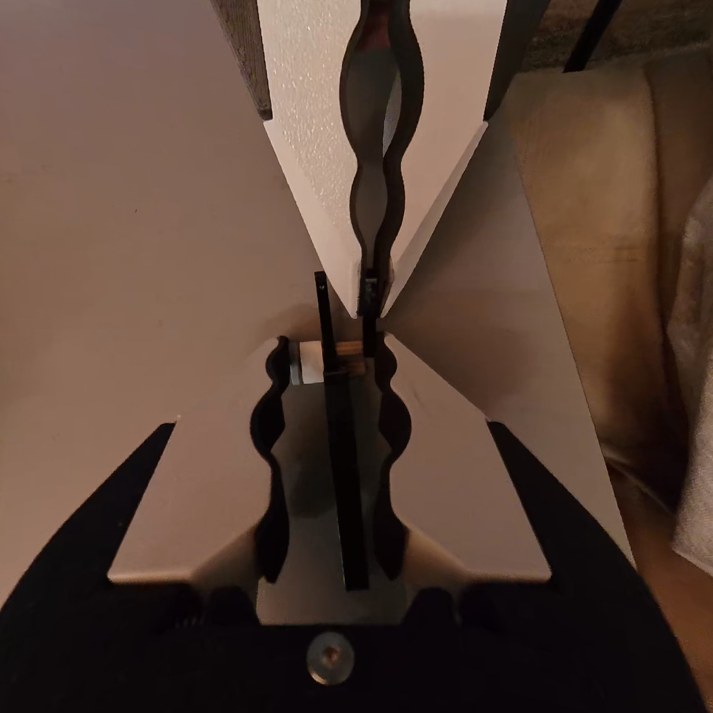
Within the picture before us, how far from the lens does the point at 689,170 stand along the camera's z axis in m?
0.212

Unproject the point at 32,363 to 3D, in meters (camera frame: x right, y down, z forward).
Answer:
(-0.129, 0.004, 0.151)

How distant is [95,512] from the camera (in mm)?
69

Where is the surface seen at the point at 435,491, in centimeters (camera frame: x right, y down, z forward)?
(1.5, 2.7, 7.7)

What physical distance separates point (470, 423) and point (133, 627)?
0.253ft

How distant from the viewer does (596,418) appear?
214 mm

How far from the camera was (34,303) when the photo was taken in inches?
6.25

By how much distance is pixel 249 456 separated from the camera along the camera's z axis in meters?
0.083

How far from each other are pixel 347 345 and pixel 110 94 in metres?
0.166

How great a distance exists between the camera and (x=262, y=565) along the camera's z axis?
2.71 inches

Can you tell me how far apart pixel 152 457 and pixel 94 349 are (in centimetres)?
9.6

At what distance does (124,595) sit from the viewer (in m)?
0.056

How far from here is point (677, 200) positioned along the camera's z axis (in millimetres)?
210

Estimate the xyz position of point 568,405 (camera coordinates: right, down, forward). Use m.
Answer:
(0.076, 0.019, 0.147)

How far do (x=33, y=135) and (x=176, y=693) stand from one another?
0.234 m

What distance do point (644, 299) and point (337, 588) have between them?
19.7 centimetres

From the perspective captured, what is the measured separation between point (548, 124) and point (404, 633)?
0.835 feet

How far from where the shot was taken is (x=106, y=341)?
0.154 m
